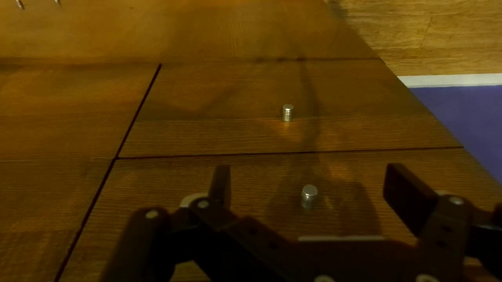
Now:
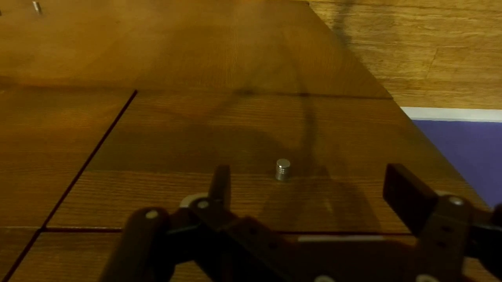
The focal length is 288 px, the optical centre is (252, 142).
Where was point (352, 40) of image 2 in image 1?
[348, 13]
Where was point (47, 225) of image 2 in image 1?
[119, 156]
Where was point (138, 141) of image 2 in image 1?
[171, 100]
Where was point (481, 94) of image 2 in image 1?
[475, 60]
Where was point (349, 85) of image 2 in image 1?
[342, 49]
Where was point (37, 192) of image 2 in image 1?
[105, 136]
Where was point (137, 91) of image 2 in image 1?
[161, 64]
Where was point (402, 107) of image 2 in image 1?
[399, 76]
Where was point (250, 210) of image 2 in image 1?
[265, 141]
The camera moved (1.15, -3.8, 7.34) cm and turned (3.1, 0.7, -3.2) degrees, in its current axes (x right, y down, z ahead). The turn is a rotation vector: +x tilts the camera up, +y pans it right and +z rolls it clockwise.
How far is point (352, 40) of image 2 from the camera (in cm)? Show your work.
Same point in image 1: (348, 13)
Lens distortion: small
With the camera's turn undone = (348, 13) rotated by (-3.1, -0.7, 3.2) degrees = (349, 37)
Parallax in x = 349 - 352 = -3 px, too small to triangulate
Estimated depth ≈ 114.5 cm
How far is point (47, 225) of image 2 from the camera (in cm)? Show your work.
Same point in image 1: (119, 156)
Lens distortion: small
With the camera's turn undone = (119, 156) rotated by (-3.1, -0.7, 3.2) degrees = (113, 164)
Parallax in x = 113 - 47 = 66 px
Pixels from centre = 113 - 252 = -139 px
Depth = (focal length · move right - pixels from centre · move ahead) / parallax = (288 · 1.15 - (-139) · 7.34) / 66 = (331.2 - (-1020.26)) / 66 = 1351.46 / 66 = 20.5 cm
